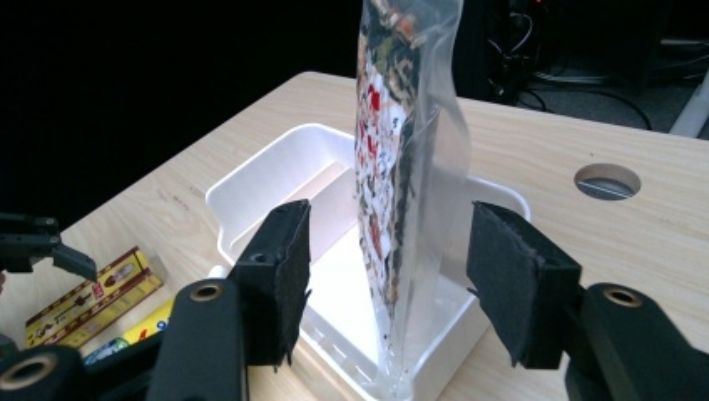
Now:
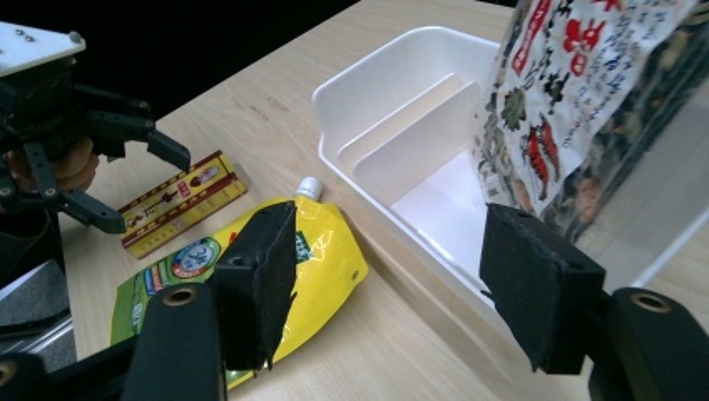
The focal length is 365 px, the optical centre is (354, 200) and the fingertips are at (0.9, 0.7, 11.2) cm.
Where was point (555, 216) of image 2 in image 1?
[386, 292]
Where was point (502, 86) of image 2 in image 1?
[359, 175]
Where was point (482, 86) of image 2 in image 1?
[356, 170]
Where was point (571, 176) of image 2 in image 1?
[387, 258]
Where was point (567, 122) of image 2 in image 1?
[380, 214]
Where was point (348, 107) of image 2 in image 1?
[243, 200]
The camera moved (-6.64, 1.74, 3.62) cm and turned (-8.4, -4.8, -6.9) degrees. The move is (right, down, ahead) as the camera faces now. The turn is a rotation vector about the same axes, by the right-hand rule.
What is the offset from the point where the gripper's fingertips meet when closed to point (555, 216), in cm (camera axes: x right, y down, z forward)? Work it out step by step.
Match in image 1: (386, 292)
Lens distortion: small
Without the rotation = (386, 292) rotated by (8.4, 4.8, 6.9) degrees = (408, 242)
Disparity in x = 408 - 555 = -147 px
Pixels from centre = 408 - 354 = 54 px
Depth = (focal length * move right - pixels from centre * move ahead) / disparity = (365 * (-6.64) - 54 * 3.62) / (-147) = (-2423.6 - 195.48) / (-147) = -2619.08 / (-147) = 17.8 cm
Right of the camera = (x - centre x) * depth / focal length = (555 - 354) * 17.8 / 365 = 9.8 cm
Down from the camera = (y - centre y) * depth / focal length = (216 - 200) * 17.8 / 365 = 0.8 cm
Offset = (right, down, depth) - fingertips = (9.8, 0.8, 17.8) - (0.9, 0.7, 11.2) = (8.9, 0.1, 6.6) cm
Between the fingers? no
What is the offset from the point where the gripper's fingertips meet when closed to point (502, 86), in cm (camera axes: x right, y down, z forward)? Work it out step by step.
Match in image 1: (359, 175)
Lens distortion: small
Without the rotation = (359, 175) rotated by (8.4, 4.8, 6.9) degrees = (396, 123)
Disparity in x = 396 - 502 = -106 px
Pixels from centre = 396 - 354 = 42 px
Depth = (focal length * move right - pixels from centre * move ahead) / disparity = (365 * (-6.64) - 42 * 3.62) / (-106) = (-2423.6 - 152.04) / (-106) = -2575.64 / (-106) = 24.3 cm
Right of the camera ≈ 9.9 cm
Down from the camera ≈ -7.7 cm
Offset = (right, down, depth) - fingertips = (9.9, -7.7, 24.3) - (0.9, 0.7, 11.2) = (9.0, -8.4, 13.1) cm
Between the fingers? no
